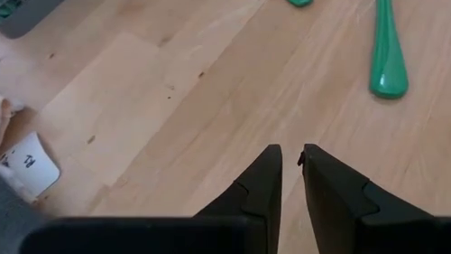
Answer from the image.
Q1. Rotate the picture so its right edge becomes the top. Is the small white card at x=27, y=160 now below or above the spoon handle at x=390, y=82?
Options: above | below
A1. below

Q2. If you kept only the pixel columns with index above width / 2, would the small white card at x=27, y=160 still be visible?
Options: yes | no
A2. no

